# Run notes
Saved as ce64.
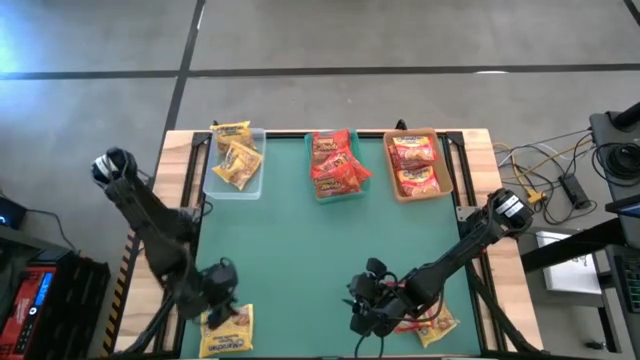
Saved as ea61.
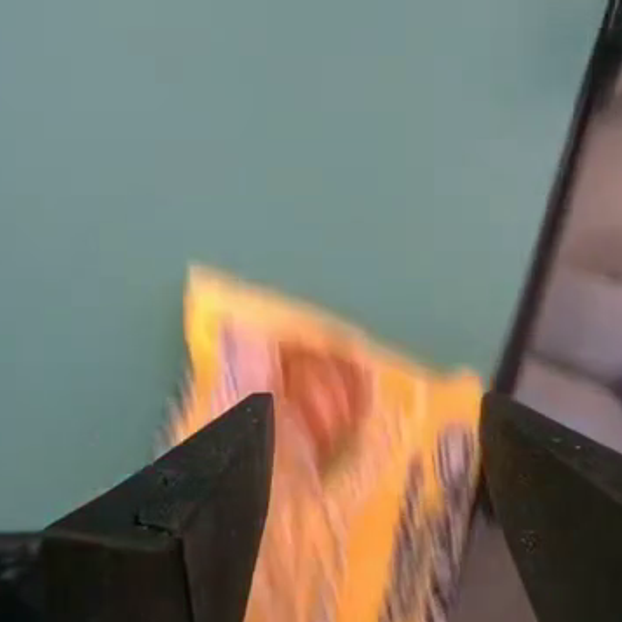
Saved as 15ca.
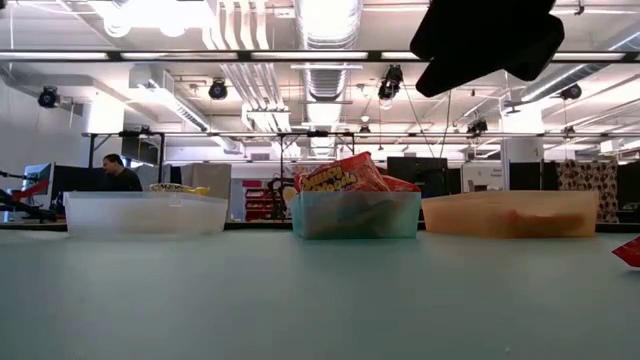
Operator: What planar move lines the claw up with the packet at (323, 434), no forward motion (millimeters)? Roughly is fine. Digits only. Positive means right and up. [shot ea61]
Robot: (-12, -38)
